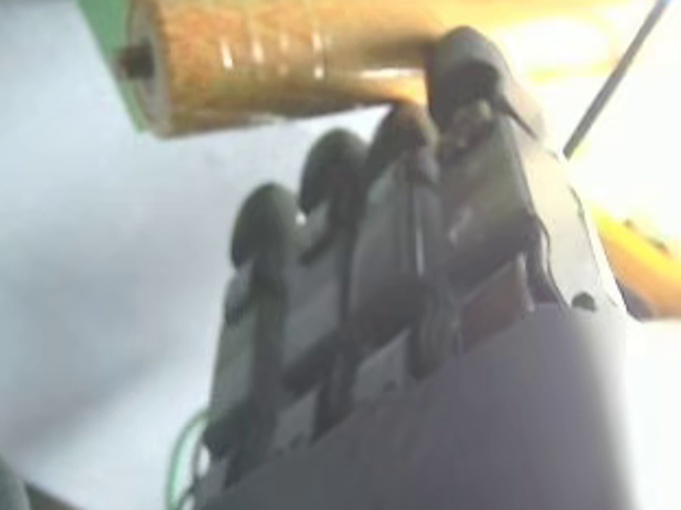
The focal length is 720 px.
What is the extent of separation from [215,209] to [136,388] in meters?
0.151

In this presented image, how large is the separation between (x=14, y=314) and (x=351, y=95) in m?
0.219

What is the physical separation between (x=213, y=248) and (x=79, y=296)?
0.217ft

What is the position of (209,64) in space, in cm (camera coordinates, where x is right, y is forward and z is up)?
(-2.6, 14.3, 3.7)

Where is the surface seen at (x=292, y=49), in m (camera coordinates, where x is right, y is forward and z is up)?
(-0.010, 0.151, 0.042)

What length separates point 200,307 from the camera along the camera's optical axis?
381mm

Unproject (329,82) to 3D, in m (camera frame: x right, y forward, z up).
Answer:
(-0.003, 0.158, 0.037)

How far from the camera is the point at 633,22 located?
0.648ft

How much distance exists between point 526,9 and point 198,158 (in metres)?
0.152

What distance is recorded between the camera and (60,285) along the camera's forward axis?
0.312 meters

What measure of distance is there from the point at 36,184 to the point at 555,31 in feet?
0.600

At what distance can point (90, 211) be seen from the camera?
0.286 m

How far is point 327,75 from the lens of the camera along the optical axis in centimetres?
15.6

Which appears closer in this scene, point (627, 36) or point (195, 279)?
point (627, 36)

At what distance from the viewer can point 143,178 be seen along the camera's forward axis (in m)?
0.287

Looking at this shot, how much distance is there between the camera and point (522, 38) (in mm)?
179

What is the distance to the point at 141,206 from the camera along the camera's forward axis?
29.8cm

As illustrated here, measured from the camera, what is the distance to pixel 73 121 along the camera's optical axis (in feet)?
0.817
